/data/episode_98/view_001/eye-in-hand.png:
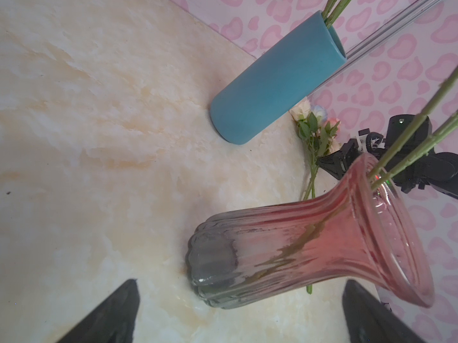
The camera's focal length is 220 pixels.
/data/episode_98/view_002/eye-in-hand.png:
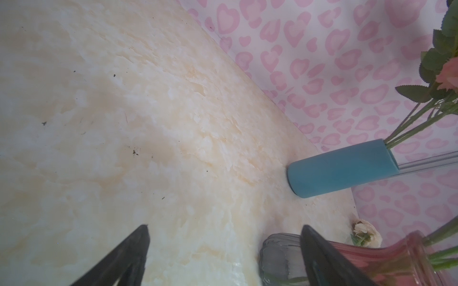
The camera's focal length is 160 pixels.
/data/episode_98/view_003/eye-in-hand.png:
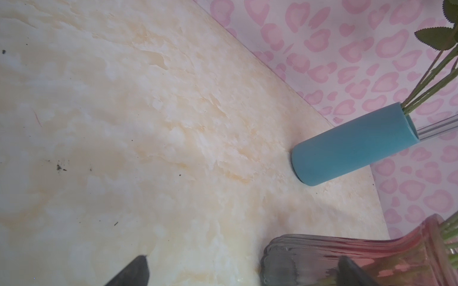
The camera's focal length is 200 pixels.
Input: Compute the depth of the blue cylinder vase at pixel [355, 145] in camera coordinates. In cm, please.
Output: roughly 34.8cm
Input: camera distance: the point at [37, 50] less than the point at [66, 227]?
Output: nope
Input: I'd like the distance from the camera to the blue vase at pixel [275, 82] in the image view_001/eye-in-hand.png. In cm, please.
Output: roughly 30.2cm
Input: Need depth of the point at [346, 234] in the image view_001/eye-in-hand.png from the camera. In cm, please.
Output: roughly 14.0cm
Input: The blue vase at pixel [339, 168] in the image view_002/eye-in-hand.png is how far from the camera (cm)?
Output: roughly 36.5cm
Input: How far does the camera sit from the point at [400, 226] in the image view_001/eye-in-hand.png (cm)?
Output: roughly 17.3cm
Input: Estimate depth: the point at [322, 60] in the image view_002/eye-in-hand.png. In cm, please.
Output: roughly 50.1cm
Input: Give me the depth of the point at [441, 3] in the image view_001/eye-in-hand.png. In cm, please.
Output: roughly 57.6cm
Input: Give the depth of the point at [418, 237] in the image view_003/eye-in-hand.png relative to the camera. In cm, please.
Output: roughly 16.8cm
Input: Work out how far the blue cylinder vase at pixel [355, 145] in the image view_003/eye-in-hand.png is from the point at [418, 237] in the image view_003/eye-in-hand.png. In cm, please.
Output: roughly 20.4cm
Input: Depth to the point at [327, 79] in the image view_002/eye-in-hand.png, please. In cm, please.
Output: roughly 53.4cm
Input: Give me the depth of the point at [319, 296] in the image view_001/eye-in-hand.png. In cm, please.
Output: roughly 41.8cm
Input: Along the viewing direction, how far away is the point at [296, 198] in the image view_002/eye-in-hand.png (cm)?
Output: roughly 45.0cm
